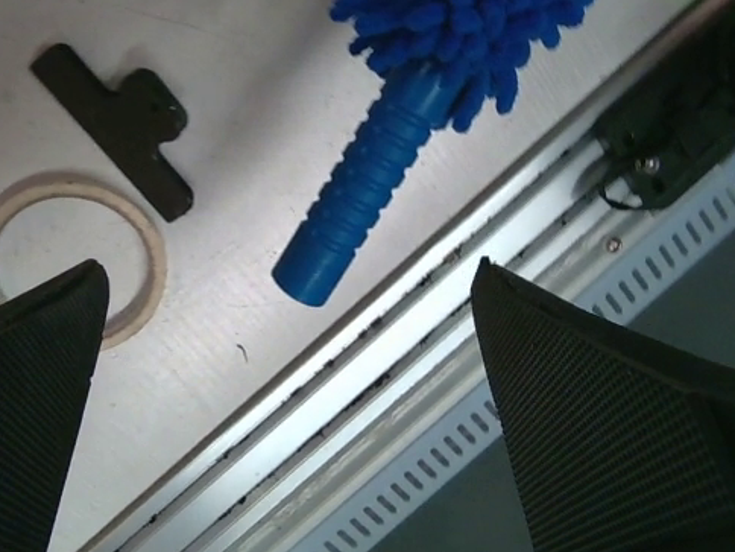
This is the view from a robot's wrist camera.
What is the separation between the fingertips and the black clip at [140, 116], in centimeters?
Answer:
around 16.0 cm
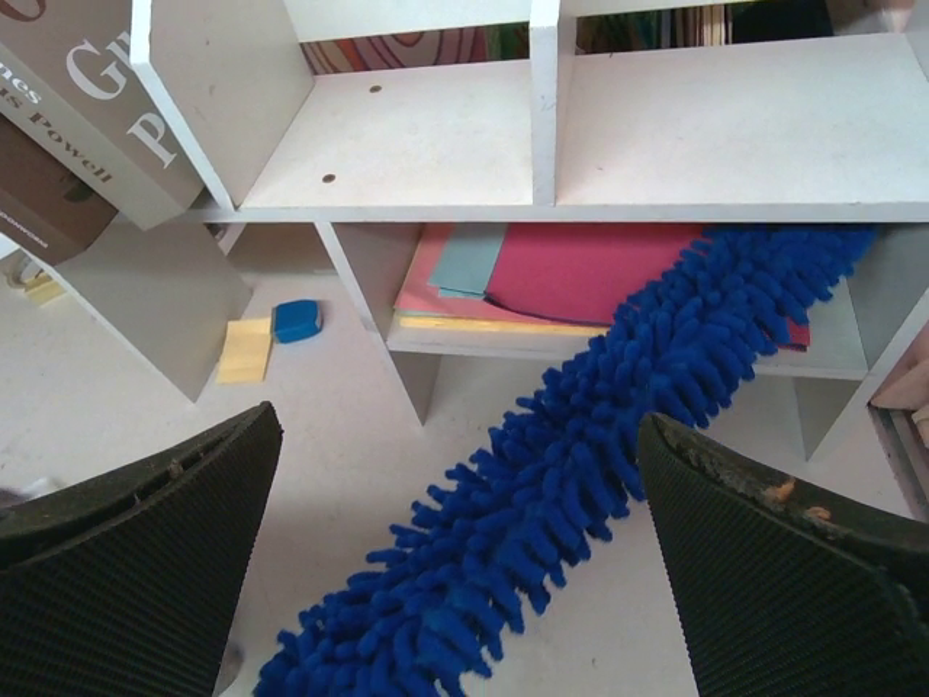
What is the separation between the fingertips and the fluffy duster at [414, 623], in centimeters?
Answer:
around 12.9 cm
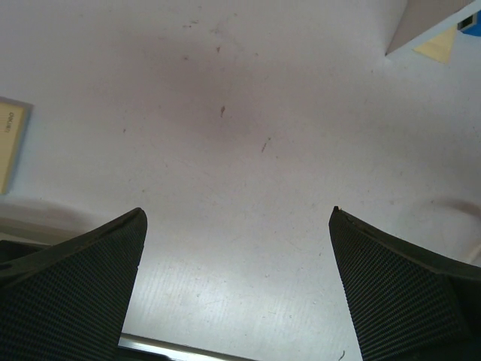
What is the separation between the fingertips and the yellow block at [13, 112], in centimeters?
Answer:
around 22.9 cm
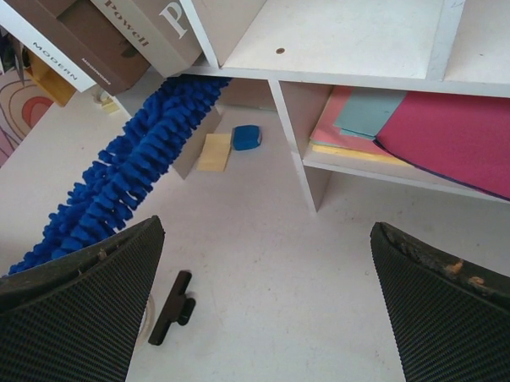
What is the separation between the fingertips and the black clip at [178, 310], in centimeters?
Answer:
around 34.8 cm
